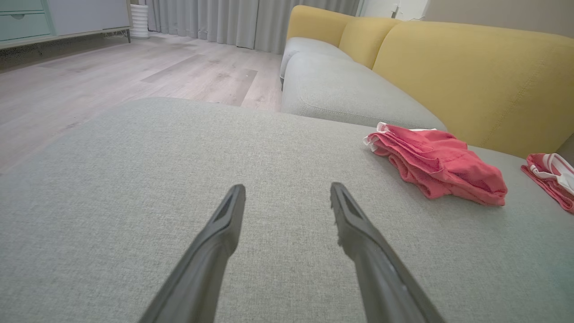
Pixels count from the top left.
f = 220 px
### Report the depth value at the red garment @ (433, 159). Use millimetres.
269 millimetres from the camera.

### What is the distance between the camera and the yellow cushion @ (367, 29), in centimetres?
176.5 centimetres, roughly.

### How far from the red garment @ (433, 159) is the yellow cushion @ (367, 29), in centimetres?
Close to 194.8 centimetres.

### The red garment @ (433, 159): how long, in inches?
I make the red garment @ (433, 159) about 7.4 inches.

